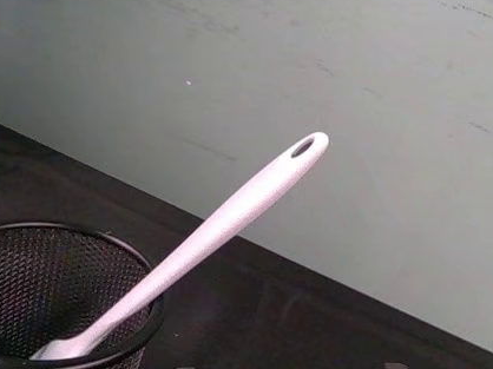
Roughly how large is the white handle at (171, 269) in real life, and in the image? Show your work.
Actual span ~ 13.1 cm
Endpoints: (88, 343), (325, 135)
Apparent span = sqrt((325 - 88)**2 + (343 - 135)**2) = 315 px
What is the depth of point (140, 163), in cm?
82.3
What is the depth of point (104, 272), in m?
0.214
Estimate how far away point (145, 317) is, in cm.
19.8
